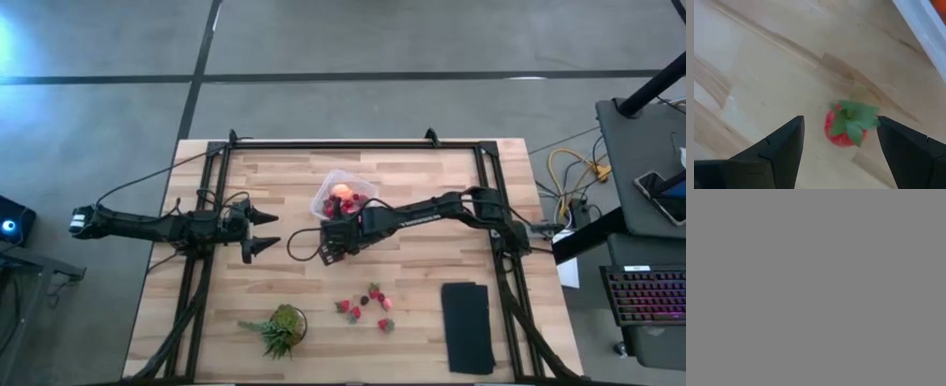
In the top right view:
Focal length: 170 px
<question>At what distance from the camera does point <816, 167> appear?</question>
<answer>0.161 metres</answer>
<question>distance camera the strawberry at <847, 125></question>
<answer>0.127 metres</answer>
<question>Give me the range from the camera to point <840, 161>.</question>
<answer>0.154 metres</answer>
